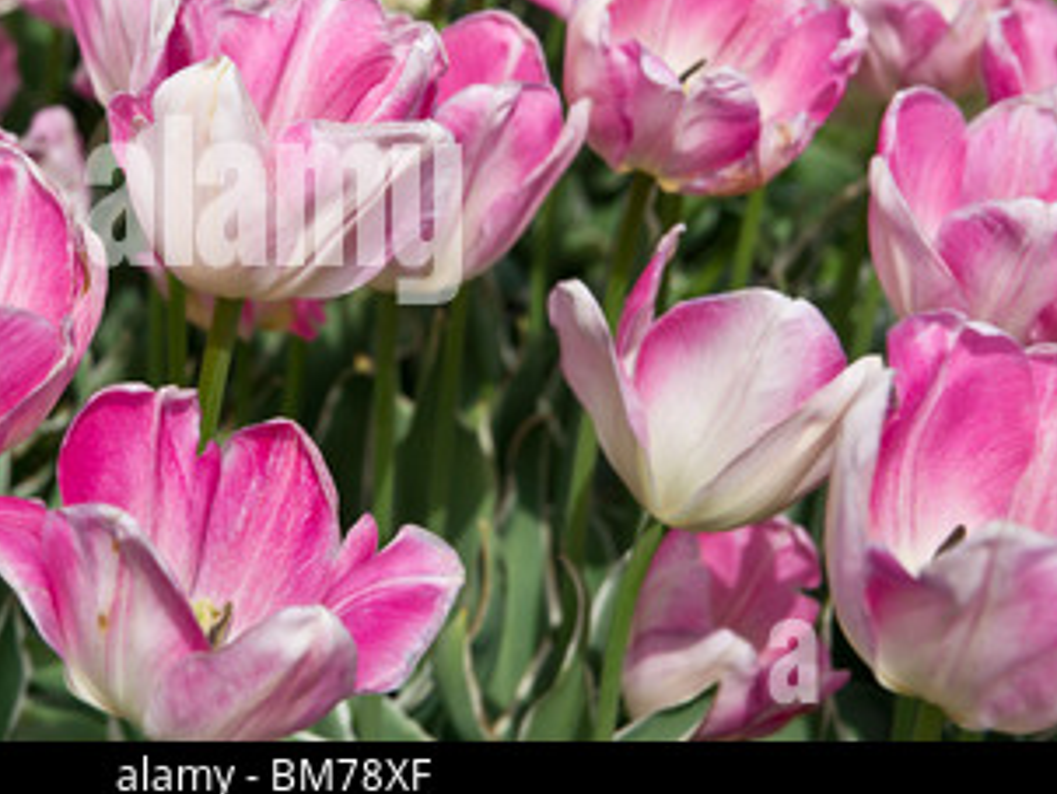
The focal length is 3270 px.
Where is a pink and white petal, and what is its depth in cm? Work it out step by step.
Position in the image: (257, 680)
Opposite edges: (145, 725), (351, 645)
Size in pixels = √((351 − 145)² + (725 − 645)²) = 221 px
True size ≈ 3.5 cm
Depth = focal length × true size / size in pixels = 3270 × 3.5 / 221 = 51.8 cm
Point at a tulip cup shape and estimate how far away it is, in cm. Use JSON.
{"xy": [208, 575], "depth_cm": 55.6}
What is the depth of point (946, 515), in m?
0.57
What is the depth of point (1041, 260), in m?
0.60
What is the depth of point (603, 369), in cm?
58.0
